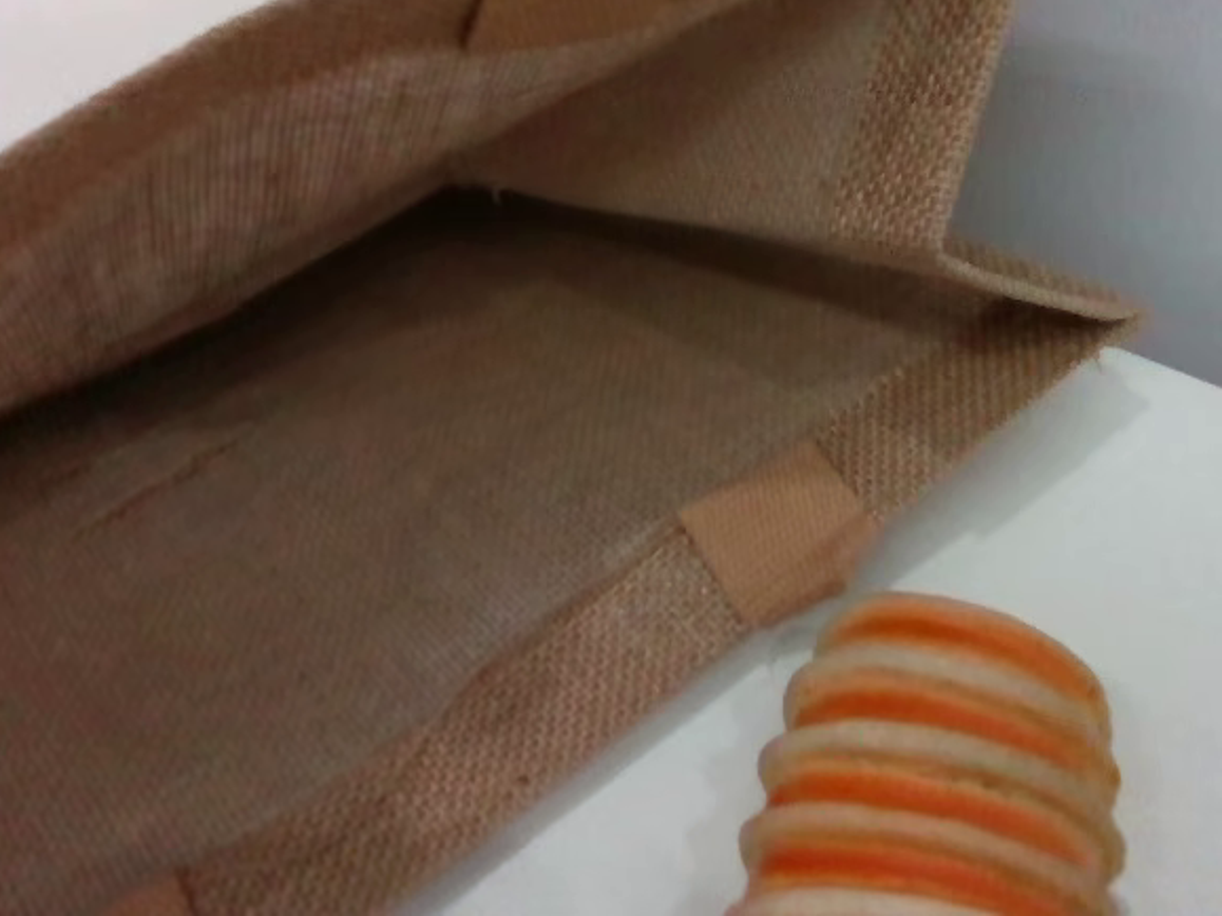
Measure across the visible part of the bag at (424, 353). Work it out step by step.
Real span ~ 13.9 cm
Edge pixels: (236, 21), (633, 723)
Apparent span = sqrt((633 - 236)**2 + (723 - 21)**2) = 806 px
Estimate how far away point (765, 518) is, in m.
0.26
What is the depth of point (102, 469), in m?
0.30
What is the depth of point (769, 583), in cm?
25.1
